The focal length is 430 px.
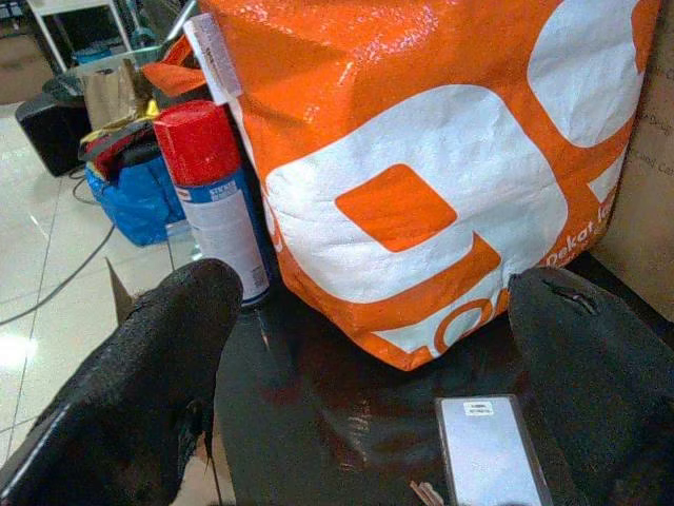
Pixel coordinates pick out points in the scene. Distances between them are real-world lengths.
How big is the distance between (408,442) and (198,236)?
0.844 ft

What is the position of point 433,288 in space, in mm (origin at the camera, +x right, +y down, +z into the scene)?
(69, 25, 320)

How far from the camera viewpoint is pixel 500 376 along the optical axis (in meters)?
0.34

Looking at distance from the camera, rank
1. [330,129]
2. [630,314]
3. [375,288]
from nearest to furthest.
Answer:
[630,314] < [330,129] < [375,288]

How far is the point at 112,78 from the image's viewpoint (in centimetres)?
134.1

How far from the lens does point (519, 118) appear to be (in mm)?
273

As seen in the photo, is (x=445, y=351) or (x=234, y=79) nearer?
(x=234, y=79)

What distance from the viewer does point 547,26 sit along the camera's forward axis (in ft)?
0.81

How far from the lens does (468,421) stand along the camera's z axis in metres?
0.31

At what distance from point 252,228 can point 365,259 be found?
0.15m

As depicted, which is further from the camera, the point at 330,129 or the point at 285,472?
the point at 285,472

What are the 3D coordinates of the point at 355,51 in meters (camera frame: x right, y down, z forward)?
(0.008, -0.108, 0.227)

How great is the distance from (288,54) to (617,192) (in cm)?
31.8

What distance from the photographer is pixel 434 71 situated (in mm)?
239

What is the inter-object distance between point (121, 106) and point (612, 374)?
1537mm

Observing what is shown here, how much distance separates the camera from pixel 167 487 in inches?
2.58

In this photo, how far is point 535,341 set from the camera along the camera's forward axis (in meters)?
0.09

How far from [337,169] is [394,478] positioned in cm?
21.4

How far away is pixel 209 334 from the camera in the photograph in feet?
0.27

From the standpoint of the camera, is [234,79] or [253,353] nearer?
[234,79]

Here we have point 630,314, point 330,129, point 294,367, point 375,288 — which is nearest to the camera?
point 630,314

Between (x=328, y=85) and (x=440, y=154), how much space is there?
81mm

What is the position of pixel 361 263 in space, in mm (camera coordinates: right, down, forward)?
(15, 6, 299)
